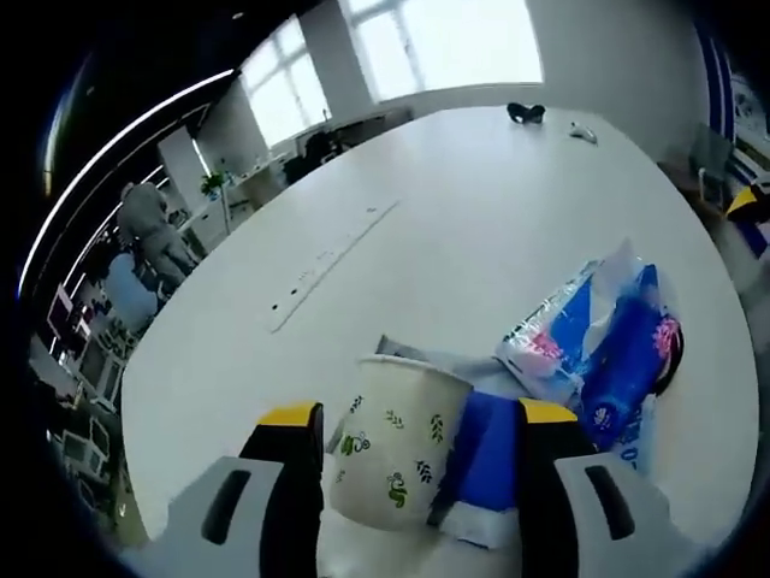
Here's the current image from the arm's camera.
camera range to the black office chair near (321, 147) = 202.4 cm.
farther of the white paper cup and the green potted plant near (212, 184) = The green potted plant.
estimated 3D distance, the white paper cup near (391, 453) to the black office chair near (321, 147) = 257.4 cm.
